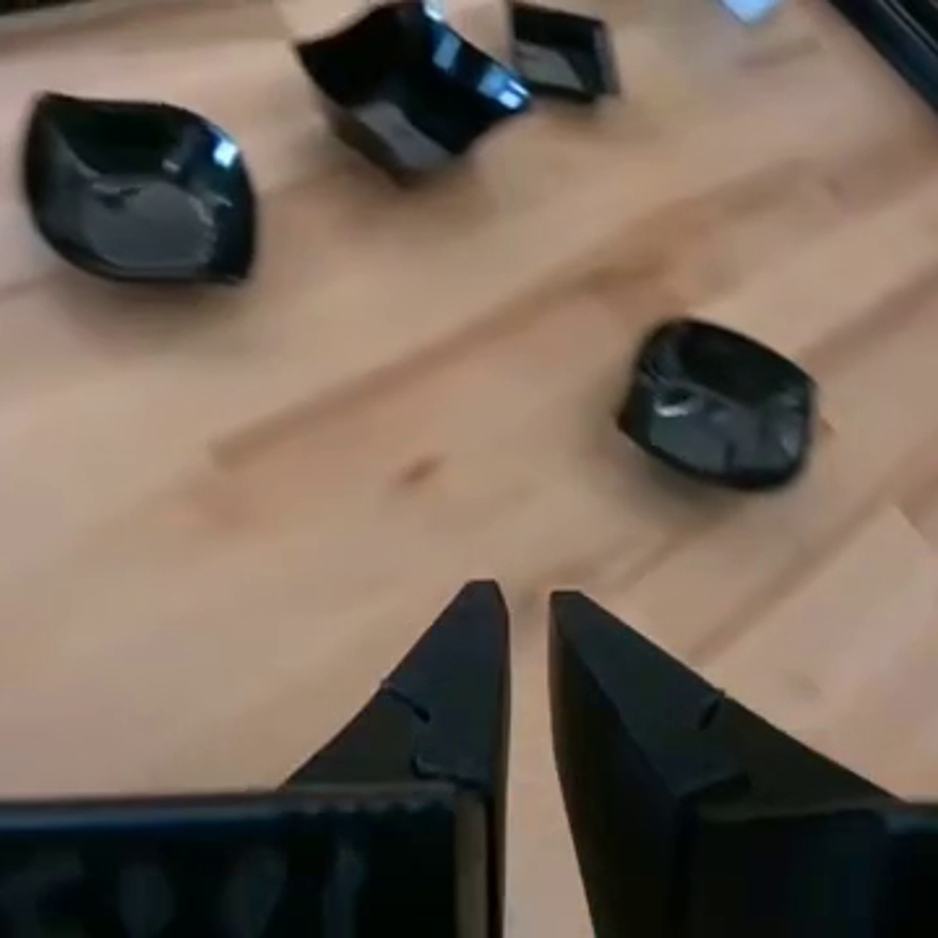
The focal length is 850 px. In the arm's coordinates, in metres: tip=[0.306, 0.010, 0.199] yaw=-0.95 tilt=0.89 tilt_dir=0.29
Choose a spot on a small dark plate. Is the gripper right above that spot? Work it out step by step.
Small dark plate: at (136, 181)
Where the gripper would land: (270, 796)
Gap right in the picture ≈ -0.079 m
Gap up in the picture ≈ 0.218 m
Picture right, in the arm's axes = (cos(yaw), sin(yaw)) = (cos(-0.95), sin(-0.95)) = (0.582, -0.813)
Picture up, in the arm's axes = (-sin(yaw), cos(yaw)) = (0.813, 0.582)
Move = gap right × picture right + gap up × picture up = -0.079 × (0.582, -0.813) + 0.218 × (0.813, 0.582) = (0.131, 0.191) m
New position = tip + move = (0.306, 0.010) + (0.131, 0.191) = (0.437, 0.201) m
Distance to move = √(0.131² + 0.191²) = 0.232 m
Lined up (within 0.02 m)? 0.232 ≥ 0.02, so no
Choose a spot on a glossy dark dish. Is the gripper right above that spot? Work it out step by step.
Glossy dark dish: at (415, 89)
Where the gripper would land: (270, 796)
Gap right in the picture ≈ 0.033 m
Gap up in the picture ≈ 0.328 m
Picture right, in the arm's axes = (cos(yaw), sin(yaw)) = (cos(-0.95), sin(-0.95)) = (0.582, -0.813)
Picture up, in the arm's axes = (-sin(yaw), cos(yaw)) = (0.813, 0.582)
Move = gap right × picture right + gap up × picture up = 0.033 × (0.582, -0.813) + 0.328 × (0.813, 0.582) = (0.286, 0.164) m
New position = tip + move = (0.306, 0.010) + (0.286, 0.164) = (0.592, 0.174) m
Distance to move = √(0.286² + 0.164²) = 0.330 m
Lined up (within 0.02 m)? 0.330 ≥ 0.02, so no
